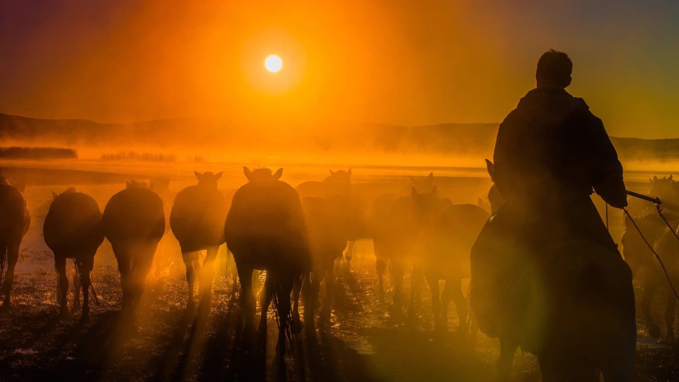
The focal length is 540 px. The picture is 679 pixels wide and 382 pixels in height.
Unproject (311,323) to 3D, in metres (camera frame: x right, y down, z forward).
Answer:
(-0.48, 2.27, 9.13)

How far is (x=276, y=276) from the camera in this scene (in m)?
7.71

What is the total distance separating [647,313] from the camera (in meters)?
9.22

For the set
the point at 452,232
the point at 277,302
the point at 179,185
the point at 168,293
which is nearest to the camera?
the point at 277,302

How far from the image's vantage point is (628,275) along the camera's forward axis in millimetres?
3744

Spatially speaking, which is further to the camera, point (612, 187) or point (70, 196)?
point (70, 196)

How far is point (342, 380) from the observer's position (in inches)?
272

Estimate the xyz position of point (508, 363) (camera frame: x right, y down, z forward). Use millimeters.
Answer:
(1512, 1541, 4799)

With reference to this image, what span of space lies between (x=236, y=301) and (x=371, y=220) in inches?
172

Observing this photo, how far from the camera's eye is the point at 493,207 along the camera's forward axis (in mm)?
8966

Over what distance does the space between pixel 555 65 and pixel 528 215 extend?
1338 mm

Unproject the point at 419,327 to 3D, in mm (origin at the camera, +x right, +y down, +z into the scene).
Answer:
(1430, 2423, 9535)

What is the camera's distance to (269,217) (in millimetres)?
7761

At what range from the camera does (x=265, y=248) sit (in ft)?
25.2

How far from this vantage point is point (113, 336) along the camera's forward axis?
8.28 m

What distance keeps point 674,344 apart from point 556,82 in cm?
595

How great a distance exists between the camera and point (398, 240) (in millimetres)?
11895

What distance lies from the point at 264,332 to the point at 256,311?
2.49m

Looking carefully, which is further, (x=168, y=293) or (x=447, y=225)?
(x=168, y=293)

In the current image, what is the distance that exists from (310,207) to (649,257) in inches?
245

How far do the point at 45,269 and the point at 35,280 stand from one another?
56.7 inches

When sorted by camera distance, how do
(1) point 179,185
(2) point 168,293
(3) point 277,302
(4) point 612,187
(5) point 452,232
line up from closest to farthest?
(4) point 612,187
(3) point 277,302
(5) point 452,232
(2) point 168,293
(1) point 179,185

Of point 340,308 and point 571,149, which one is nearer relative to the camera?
point 571,149
